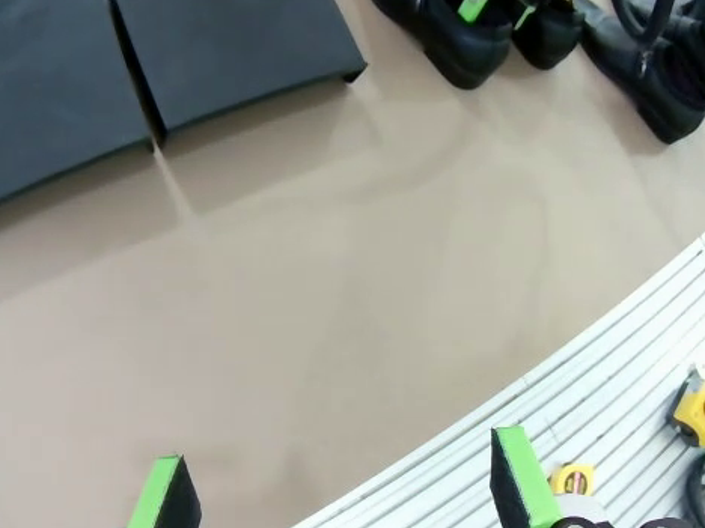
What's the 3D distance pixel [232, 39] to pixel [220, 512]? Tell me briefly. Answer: Estimated: 43.6 centimeters.
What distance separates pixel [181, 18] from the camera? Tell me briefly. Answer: About 47.6 centimeters from the camera.
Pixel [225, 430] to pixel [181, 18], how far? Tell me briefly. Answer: Around 38.8 centimeters.
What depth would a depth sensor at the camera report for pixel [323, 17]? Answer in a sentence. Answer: It's 52.6 centimeters away.
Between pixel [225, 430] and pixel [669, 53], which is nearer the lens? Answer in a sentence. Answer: Pixel [225, 430] is nearer.
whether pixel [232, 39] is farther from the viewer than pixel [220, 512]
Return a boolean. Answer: true
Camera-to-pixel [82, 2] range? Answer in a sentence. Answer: That's 44.3 centimeters.
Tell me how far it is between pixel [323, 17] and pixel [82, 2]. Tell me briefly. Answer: Looks like 24.3 centimeters.
